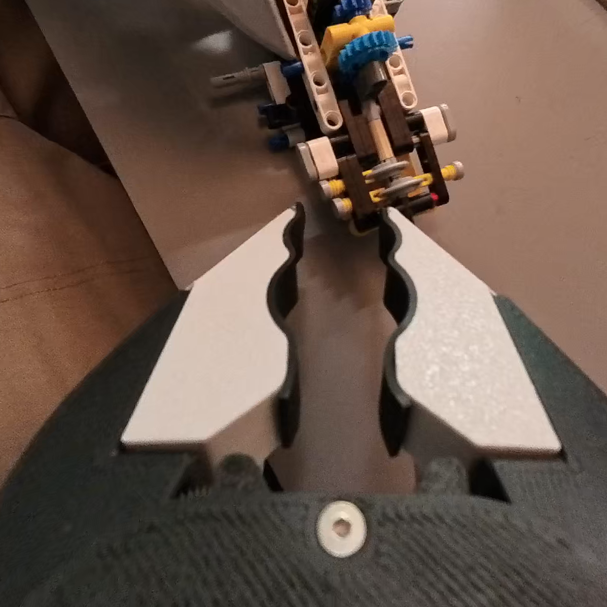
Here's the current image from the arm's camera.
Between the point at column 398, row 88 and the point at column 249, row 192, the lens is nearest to the point at column 398, row 88.
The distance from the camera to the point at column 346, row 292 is 7.1 inches.
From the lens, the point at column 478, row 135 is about 7.5 inches away.
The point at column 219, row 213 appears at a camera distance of 7.0 inches.
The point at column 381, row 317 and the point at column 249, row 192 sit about 3.2 inches from each other.
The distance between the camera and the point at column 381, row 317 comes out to 7.1 inches.
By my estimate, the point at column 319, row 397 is 6.9 inches from the camera.
